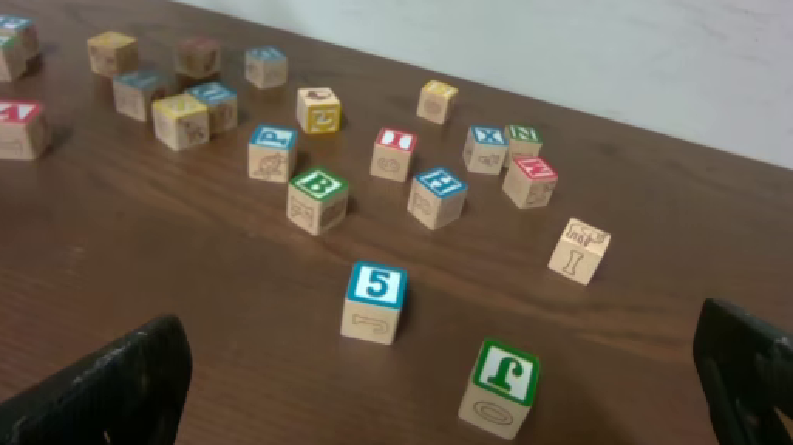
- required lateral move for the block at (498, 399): Right
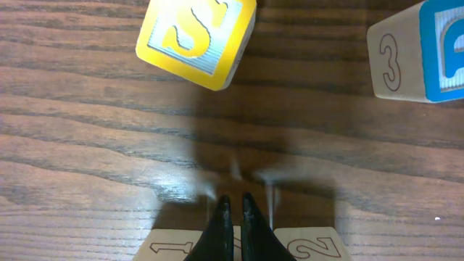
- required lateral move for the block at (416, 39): Right
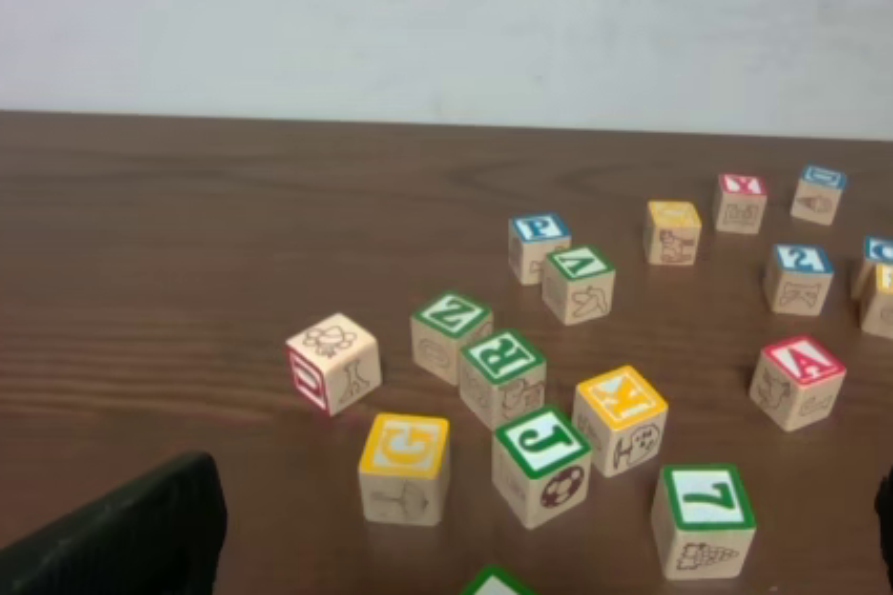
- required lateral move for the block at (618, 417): Right
